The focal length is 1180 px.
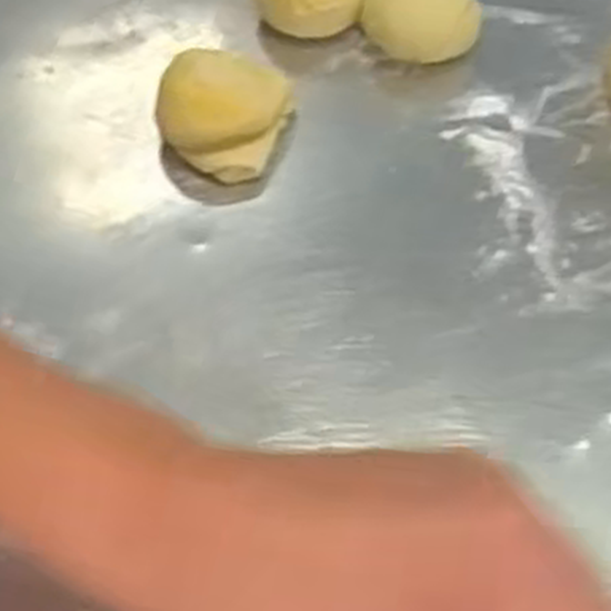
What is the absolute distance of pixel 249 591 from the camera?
260 millimetres

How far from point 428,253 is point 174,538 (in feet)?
0.71

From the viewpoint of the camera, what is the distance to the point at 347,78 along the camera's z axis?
51.2 cm

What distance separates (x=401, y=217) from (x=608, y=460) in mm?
122

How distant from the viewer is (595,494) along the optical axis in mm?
394

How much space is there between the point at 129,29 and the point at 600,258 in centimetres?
23.4

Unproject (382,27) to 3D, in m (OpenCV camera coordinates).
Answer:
(0.033, -0.119, 0.511)

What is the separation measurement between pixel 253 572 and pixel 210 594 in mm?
11

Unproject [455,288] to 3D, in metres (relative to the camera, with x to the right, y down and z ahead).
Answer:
(0.055, -0.006, 0.441)

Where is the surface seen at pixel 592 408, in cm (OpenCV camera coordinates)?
(9.7, 3.5, 41.1)

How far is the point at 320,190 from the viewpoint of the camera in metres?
0.47

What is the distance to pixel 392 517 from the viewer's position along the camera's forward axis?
0.27 m

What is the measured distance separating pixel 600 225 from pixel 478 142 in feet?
0.20

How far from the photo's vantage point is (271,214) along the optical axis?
467 mm

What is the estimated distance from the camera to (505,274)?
0.44 m

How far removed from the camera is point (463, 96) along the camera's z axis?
0.50 meters

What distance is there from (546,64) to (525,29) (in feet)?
0.09

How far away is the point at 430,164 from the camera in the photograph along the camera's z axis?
47.8cm
